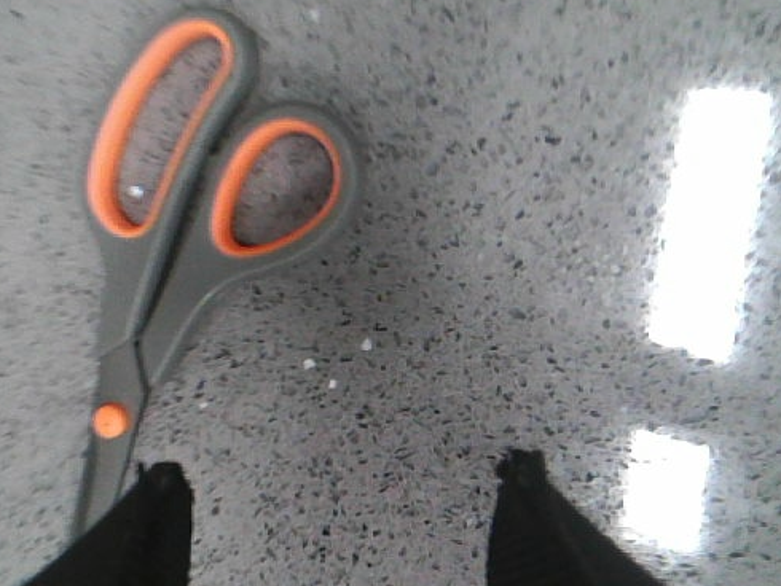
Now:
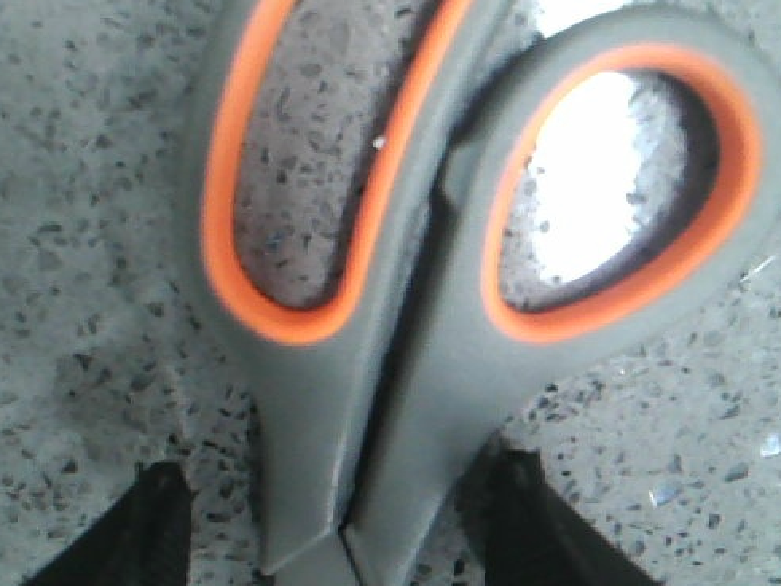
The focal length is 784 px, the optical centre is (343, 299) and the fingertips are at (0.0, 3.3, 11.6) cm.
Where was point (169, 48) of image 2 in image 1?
[103, 89]
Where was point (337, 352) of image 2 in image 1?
[140, 245]
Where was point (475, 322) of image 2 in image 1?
[206, 239]
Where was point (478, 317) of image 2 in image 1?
[208, 237]
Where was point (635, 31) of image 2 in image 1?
[296, 113]
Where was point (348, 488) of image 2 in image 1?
[141, 319]
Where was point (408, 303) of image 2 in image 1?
[182, 228]
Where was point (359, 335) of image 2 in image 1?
[152, 238]
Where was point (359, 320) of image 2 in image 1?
[153, 230]
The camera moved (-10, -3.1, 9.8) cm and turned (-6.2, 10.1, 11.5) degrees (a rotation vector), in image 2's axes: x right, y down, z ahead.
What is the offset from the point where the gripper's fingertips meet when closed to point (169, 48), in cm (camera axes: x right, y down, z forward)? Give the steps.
In image 1: (103, 89)
Lens distortion: small
Corrected for the turn = (103, 89) rotated by (6.2, -10.1, -11.5) degrees = (-121, 48)
Disparity in x = -121 - 169 = -290 px
Pixels from centre = -121 - 343 = -464 px
Depth = (focal length · move right - pixels from centre · move ahead) / disparity = (784 · (-10) - (-464) · 9.8) / (-290) = (-7840 - (-4547.2)) / (-290) = -3292.8 / (-290) = 11.4 cm
Right of the camera = (x - centre x) · depth / focal length = (169 - 343) · 11.4 / 784 = -2.5 cm
Down from the camera = (y - centre y) · depth / focal length = (48 - 299) · 11.4 / 784 = -3.6 cm
From the fingertips = (right, down, depth) - fingertips = (-2.5, -3.6, 11.4) - (0.0, 3.3, 11.6) = (-2.5, -6.9, -0.2) cm
Between the fingers? no
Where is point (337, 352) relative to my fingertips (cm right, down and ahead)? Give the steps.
In image 1: (140, 245)
Lens distortion: small
Corrected for the turn = (140, 245) rotated by (6.2, -10.1, -11.5) degrees = (-35, 212)
Disparity in x = -35 - 337 = -372 px
Pixels from centre = -35 - 343 = -378 px
Depth = (focal length · move right - pixels from centre · move ahead) / disparity = (784 · (-10) - (-378) · 9.8) / (-372) = (-7840 - (-3704.4)) / (-372) = -4135.6 / (-372) = 11.1 cm
Right of the camera = (x - centre x) · depth / focal length = (337 - 343) · 11.1 / 784 = -0.1 cm
Down from the camera = (y - centre y) · depth / focal length = (352 - 299) · 11.1 / 784 = 0.8 cm
From the fingertips = (right, down, depth) - fingertips = (-0.1, 0.8, 11.1) - (0.0, 3.3, 11.6) = (-0.1, -2.5, -0.5) cm
Between the fingers? no
